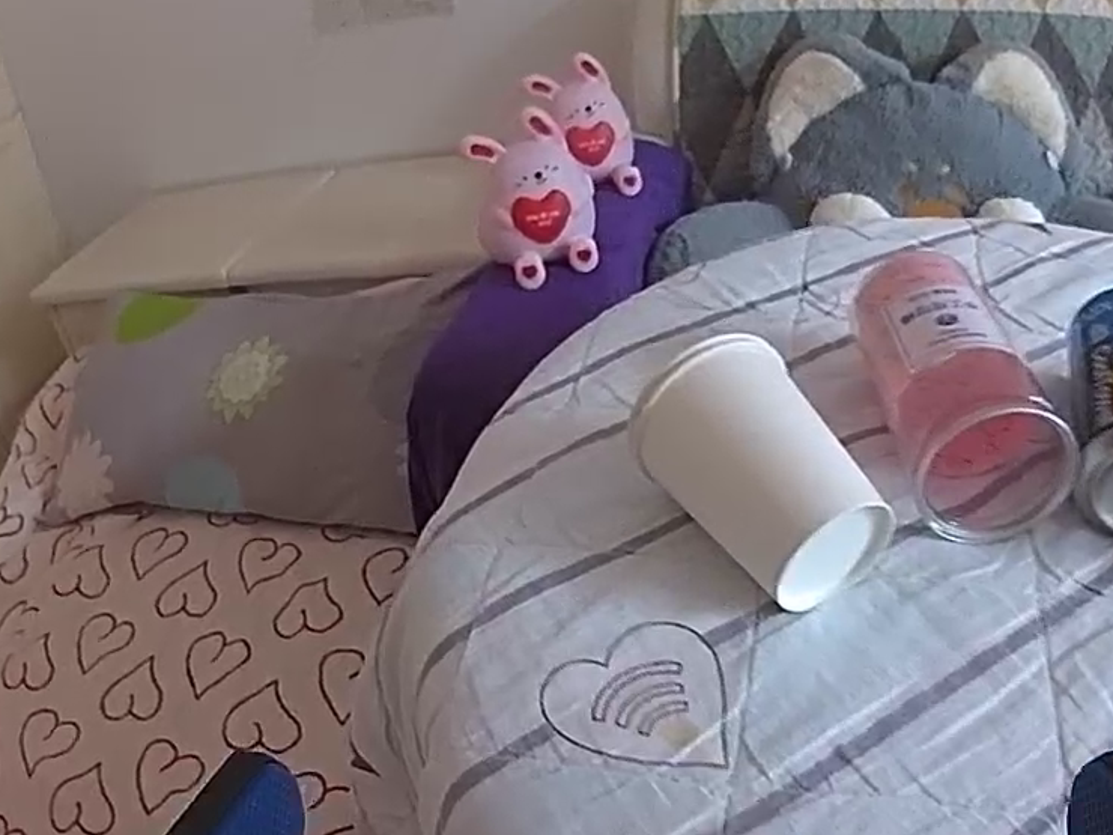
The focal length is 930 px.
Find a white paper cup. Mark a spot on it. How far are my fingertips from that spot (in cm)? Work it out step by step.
Where the fingertips would meet: pixel (677, 735), depth ~ 13.1 cm
White paper cup: pixel (728, 435), depth ~ 33.5 cm
Ahead = object depth - fingertip depth = 33.5 - 13.1 = 20.4 cm
Right of the fingertips ~ 1.8 cm
Down from the fingertips ~ -5.6 cm
Distance = sqrt(ahead**2 + right**2 + down**2) = sqrt(20.4**2 + 1.8**2 + (-5.6)**2) = 21.2 cm
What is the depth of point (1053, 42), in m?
1.01
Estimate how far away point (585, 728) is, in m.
0.31
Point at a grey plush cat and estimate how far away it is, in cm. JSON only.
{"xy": [853, 137], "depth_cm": 99.7}
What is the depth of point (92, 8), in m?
1.34
